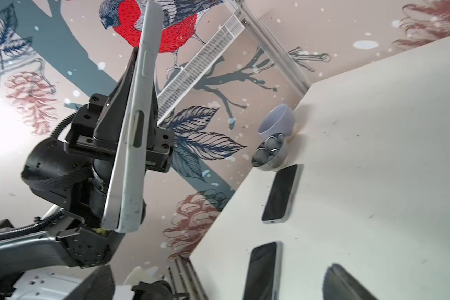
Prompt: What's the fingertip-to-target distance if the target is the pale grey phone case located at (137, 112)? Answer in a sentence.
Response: Right now, the pale grey phone case located at (137, 112) is 9.2 cm from the gripper tips.

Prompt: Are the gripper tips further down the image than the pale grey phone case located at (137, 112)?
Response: Yes.

